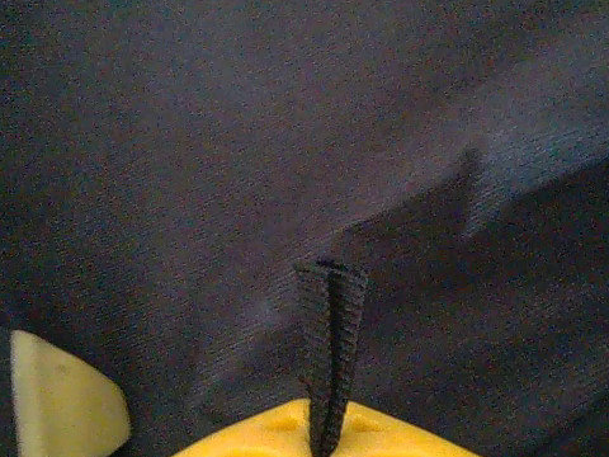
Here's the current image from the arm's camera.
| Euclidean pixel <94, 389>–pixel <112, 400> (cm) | 1 |
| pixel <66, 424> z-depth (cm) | 12 |
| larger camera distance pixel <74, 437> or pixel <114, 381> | pixel <114, 381> |
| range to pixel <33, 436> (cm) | 11 |
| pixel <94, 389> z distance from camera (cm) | 13 |
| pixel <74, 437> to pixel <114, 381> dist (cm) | 3 |
